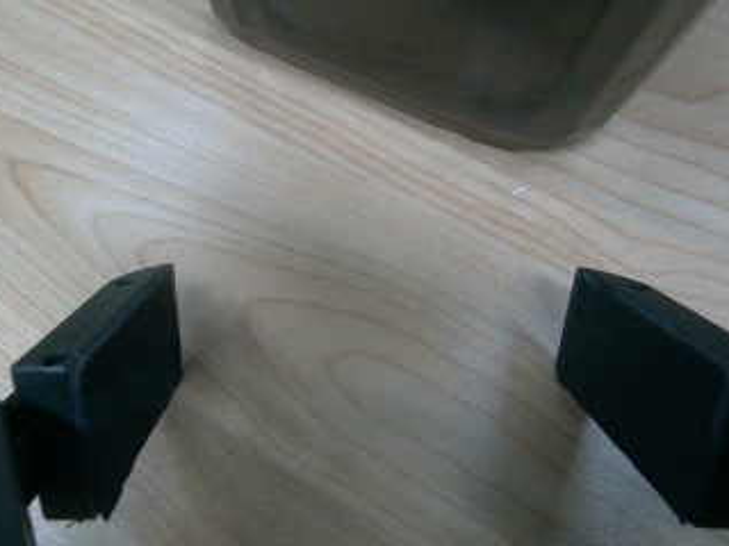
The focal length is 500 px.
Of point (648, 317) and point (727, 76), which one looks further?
point (727, 76)

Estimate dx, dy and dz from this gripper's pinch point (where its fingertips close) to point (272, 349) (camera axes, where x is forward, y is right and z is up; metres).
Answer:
(-0.010, -0.018, -0.007)

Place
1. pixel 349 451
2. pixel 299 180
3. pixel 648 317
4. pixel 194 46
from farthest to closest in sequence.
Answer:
1. pixel 194 46
2. pixel 299 180
3. pixel 349 451
4. pixel 648 317

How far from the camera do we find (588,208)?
4.95 inches

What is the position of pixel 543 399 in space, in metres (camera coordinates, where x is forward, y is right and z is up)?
(0.102, 0.036, -0.025)

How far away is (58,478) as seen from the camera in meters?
0.06

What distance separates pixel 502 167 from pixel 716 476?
0.08 meters

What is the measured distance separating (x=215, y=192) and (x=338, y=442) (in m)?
0.07

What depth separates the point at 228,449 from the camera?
9.2 centimetres

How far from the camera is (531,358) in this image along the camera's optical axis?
106 mm

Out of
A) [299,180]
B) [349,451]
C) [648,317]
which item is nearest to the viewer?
[648,317]

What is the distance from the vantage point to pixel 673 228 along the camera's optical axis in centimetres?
12.5

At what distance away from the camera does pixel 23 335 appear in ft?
0.33

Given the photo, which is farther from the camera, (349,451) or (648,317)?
(349,451)

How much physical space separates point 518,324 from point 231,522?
7.0 centimetres

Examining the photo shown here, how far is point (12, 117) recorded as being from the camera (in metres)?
0.13

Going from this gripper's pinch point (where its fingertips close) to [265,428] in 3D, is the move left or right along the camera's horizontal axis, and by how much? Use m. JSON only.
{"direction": "left", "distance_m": 0.018}

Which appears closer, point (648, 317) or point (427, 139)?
point (648, 317)

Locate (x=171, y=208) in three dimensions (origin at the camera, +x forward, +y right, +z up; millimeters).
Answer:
(117, -47, 16)

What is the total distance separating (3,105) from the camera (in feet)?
0.42

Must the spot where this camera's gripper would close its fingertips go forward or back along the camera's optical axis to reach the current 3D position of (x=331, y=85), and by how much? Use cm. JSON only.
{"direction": "forward", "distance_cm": 2.8}

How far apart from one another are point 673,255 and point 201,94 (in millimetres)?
127

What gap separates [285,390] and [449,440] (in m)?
0.03

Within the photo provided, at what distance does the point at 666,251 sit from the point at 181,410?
0.375 feet

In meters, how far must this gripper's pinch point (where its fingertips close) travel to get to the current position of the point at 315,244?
0.02

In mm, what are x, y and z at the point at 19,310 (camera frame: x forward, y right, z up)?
(102, -76, -8)

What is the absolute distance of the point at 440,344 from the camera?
106mm
